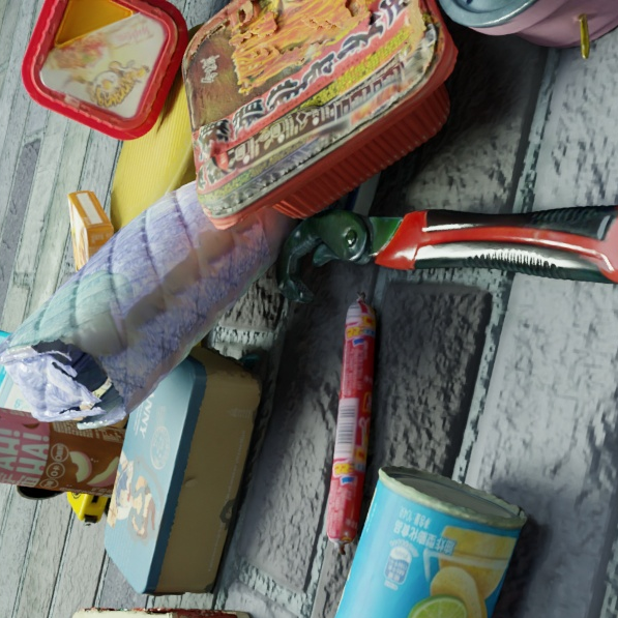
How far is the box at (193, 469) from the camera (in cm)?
66.5
